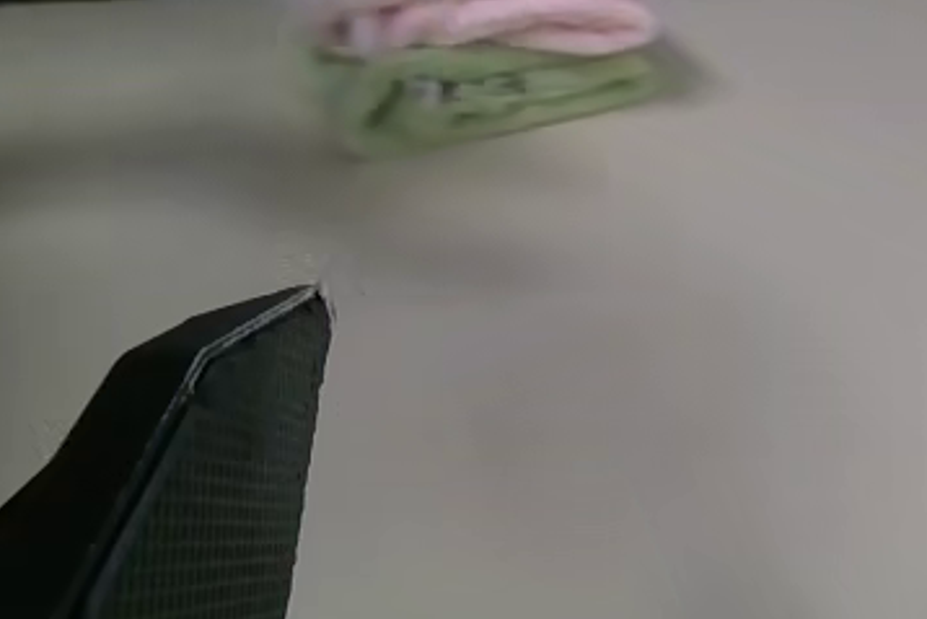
Q1. To pick up the folded light-green towel, how wide is it across? A rough figure will do. Spell it out.
A1. Four centimetres.

Q2. How far off is the folded light-green towel from whoever took this picture? A rough figure will do. Spell it out.
A2. Forty-seven centimetres.

